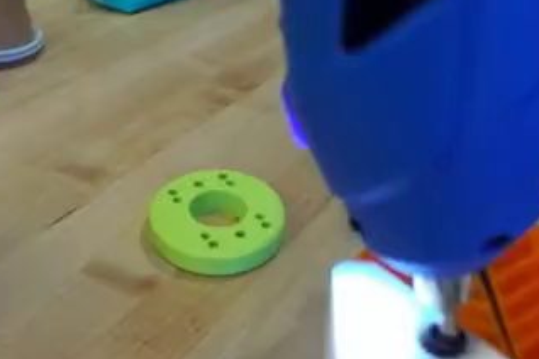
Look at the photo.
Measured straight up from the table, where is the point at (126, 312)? The point at (126, 312) is 0.0cm above the table.
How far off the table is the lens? The lens's height over the table is 28.4cm.
